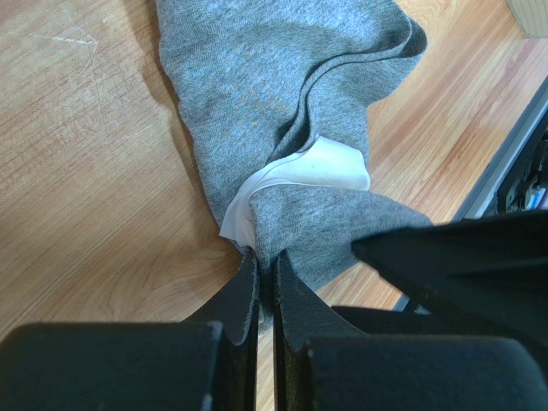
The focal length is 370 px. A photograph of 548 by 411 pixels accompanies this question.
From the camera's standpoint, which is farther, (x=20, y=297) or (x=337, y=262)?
(x=337, y=262)

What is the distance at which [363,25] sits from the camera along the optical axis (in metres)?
0.143

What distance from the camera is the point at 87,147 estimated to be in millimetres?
104

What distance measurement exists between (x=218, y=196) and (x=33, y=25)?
0.071 m

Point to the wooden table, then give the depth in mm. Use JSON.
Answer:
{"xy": [28, 171], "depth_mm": 95}

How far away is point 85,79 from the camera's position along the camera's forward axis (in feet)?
0.325

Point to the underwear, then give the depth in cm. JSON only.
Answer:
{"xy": [277, 77], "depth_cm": 13.4}

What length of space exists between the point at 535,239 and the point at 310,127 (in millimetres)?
95

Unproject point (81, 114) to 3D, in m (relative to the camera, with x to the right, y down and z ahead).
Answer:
(-0.053, -0.025, 0.101)

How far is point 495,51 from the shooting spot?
29.1 cm

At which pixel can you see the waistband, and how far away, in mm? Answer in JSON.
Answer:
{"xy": [324, 163], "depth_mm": 148}

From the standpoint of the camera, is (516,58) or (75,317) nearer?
(75,317)

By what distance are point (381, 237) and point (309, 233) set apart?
31mm

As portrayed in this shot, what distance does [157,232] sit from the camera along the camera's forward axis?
0.126 m

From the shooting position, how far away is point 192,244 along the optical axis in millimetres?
137

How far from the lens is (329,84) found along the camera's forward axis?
14.9 centimetres

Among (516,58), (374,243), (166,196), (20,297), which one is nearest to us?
(20,297)

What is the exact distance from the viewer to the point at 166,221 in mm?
127

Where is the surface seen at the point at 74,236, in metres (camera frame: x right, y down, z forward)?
(-0.059, 0.009, 0.107)

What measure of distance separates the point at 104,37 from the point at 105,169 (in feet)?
0.119
